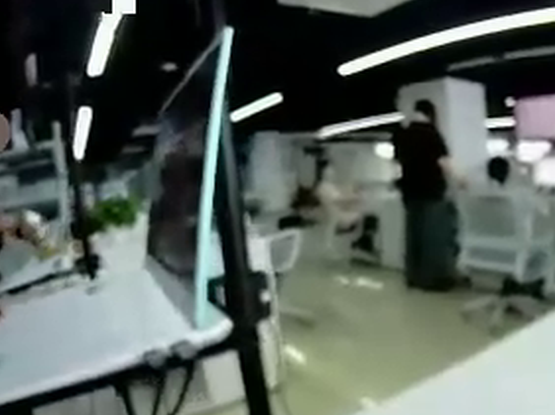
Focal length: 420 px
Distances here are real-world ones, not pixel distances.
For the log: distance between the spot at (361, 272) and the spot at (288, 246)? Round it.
roughly 165 cm
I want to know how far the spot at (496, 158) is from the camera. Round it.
Depth: 248 cm.
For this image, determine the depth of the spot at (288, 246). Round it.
Maybe 264 cm.
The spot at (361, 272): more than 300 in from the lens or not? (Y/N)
N
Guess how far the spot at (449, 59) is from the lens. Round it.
487 cm or so.
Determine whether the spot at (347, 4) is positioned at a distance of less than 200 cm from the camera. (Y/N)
N
